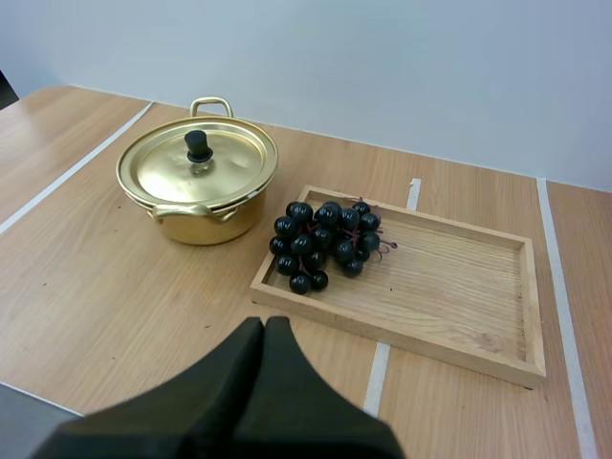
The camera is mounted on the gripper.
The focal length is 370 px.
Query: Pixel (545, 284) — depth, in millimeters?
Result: 388
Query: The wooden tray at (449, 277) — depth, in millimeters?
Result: 381
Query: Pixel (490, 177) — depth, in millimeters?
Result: 510
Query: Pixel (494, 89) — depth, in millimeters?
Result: 449
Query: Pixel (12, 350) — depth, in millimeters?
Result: 328
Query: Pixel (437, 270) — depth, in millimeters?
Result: 388
